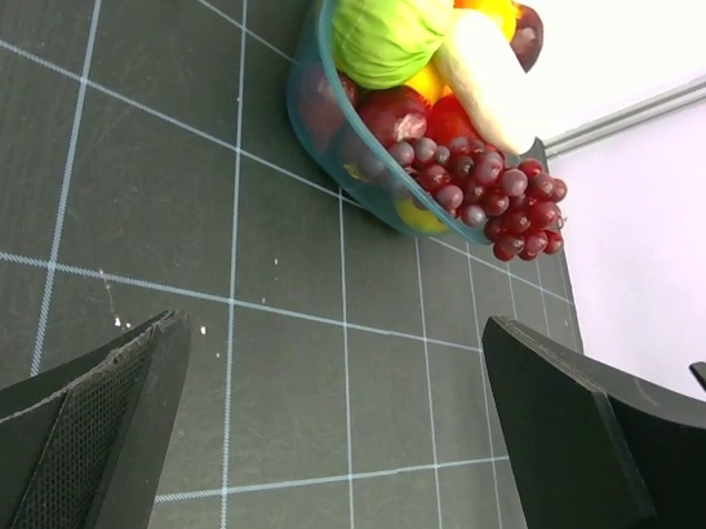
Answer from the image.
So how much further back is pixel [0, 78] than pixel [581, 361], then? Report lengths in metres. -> 0.141 m
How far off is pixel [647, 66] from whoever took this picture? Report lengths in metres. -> 0.818 m
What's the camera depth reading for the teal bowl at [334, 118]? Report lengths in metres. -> 0.335 m
